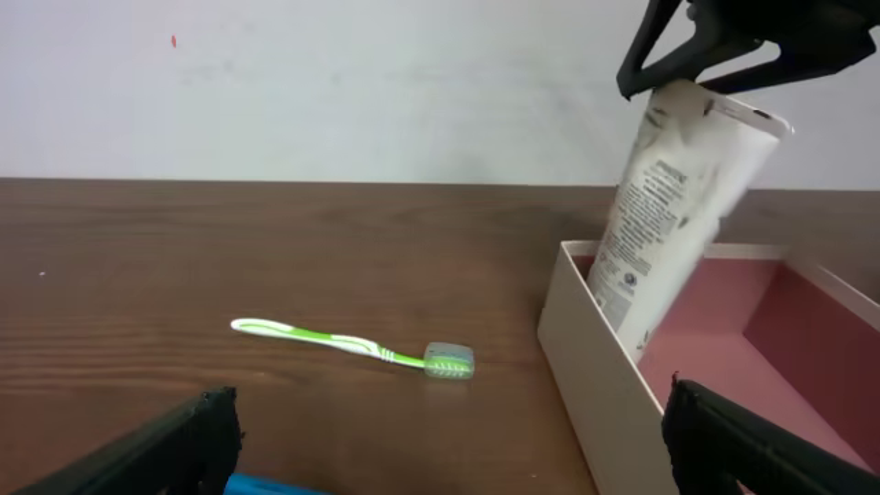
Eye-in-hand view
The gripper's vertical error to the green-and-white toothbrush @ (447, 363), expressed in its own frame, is 142 millimeters down.
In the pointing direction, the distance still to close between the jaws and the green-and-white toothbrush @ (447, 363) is 179 millimeters.
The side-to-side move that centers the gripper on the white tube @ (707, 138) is 131 millimeters to the right.
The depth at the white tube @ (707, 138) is 219 millimeters.
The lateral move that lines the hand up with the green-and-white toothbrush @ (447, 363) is 4 millimeters to the right.
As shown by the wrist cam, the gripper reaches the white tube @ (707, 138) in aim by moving up.
